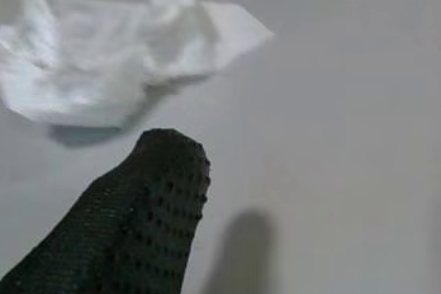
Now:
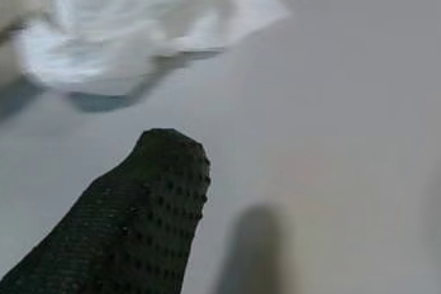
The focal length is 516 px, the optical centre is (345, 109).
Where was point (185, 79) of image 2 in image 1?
[173, 106]
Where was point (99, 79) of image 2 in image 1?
[89, 109]
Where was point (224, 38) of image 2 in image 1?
[212, 62]
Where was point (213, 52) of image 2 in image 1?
[202, 77]
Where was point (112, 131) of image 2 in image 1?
[100, 163]
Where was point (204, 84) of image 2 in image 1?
[194, 109]
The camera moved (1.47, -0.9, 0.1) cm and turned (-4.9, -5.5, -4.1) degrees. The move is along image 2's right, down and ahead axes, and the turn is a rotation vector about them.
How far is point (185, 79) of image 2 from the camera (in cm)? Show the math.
In image 1: (173, 106)
Lens distortion: small
Without the rotation = (173, 106) rotated by (4.9, 5.5, 4.1) degrees = (228, 52)
Disparity in x = 228 − 185 = 43 px
Pixels from centre = 228 − 345 = -117 px
Depth = (focal length × move right − pixels from centre × move ahead) ÷ disparity = (516 × 1.47 − (-117) × 0.1) ÷ 43 = (758.52 − (-11.7)) ÷ 43 = 770.22 ÷ 43 = 17.9 cm
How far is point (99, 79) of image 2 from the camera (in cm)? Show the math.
In image 1: (89, 109)
Lens distortion: small
Without the rotation = (89, 109) rotated by (4.9, 5.5, 4.1) degrees = (149, 50)
Disparity in x = 149 − 99 = 50 px
Pixels from centre = 149 − 345 = -196 px
Depth = (focal length × move right − pixels from centre × move ahead) ÷ disparity = (516 × 1.47 − (-196) × 0.1) ÷ 50 = (758.52 − (-19.6)) ÷ 50 = 778.12 ÷ 50 = 15.6 cm
